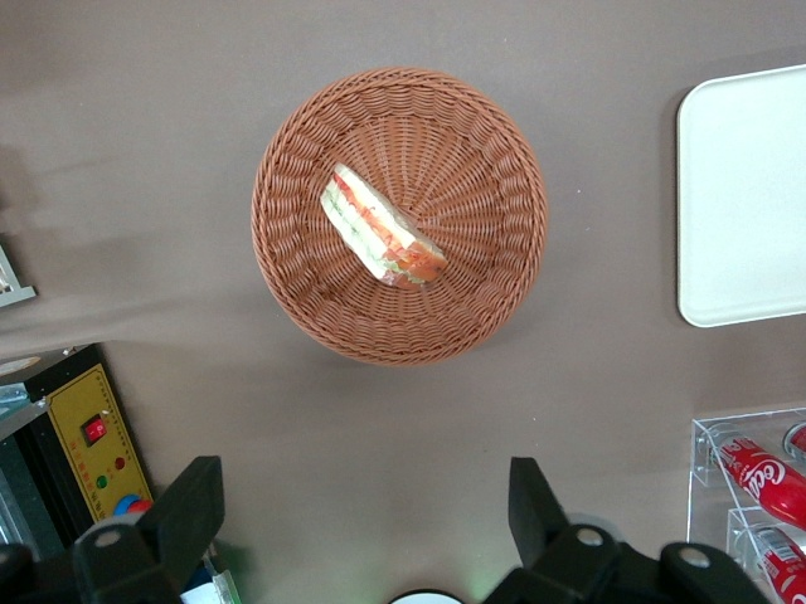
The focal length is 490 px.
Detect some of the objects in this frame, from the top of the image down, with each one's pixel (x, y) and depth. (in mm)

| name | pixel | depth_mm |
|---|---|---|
| brown wicker basket | [447, 156] | 506 |
| wrapped sandwich | [383, 239] | 424 |
| white tray | [742, 248] | 541 |
| black and yellow machine | [69, 462] | 491 |
| red Coca-Cola bottle | [777, 487] | 503 |
| clear plastic organizer | [720, 515] | 636 |

